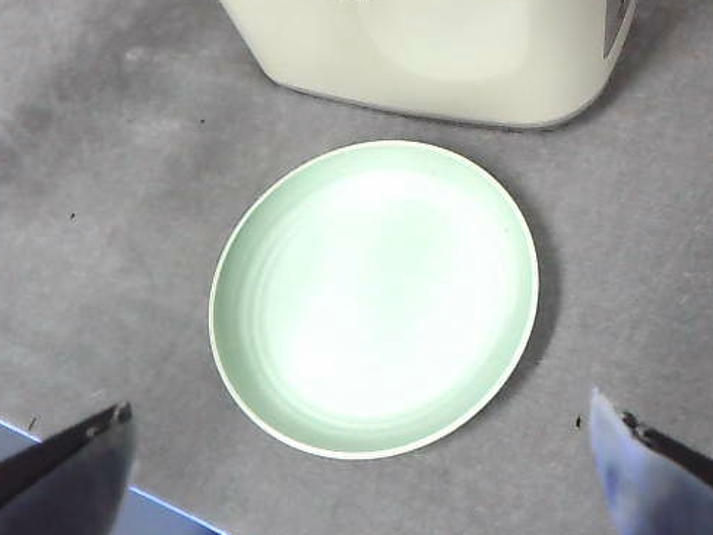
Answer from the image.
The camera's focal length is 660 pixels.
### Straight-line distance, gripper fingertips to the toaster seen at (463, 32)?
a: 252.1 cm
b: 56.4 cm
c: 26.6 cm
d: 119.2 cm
c: 26.6 cm

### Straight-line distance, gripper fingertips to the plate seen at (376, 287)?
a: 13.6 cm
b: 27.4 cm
b: 27.4 cm

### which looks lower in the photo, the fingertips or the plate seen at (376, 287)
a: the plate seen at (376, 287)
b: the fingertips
b: the fingertips

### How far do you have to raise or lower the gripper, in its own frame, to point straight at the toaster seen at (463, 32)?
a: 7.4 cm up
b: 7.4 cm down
a: 7.4 cm up

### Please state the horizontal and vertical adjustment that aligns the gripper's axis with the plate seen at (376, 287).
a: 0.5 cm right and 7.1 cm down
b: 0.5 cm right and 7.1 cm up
a: 0.5 cm right and 7.1 cm down

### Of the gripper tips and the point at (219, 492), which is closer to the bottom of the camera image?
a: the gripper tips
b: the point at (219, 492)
b: the point at (219, 492)

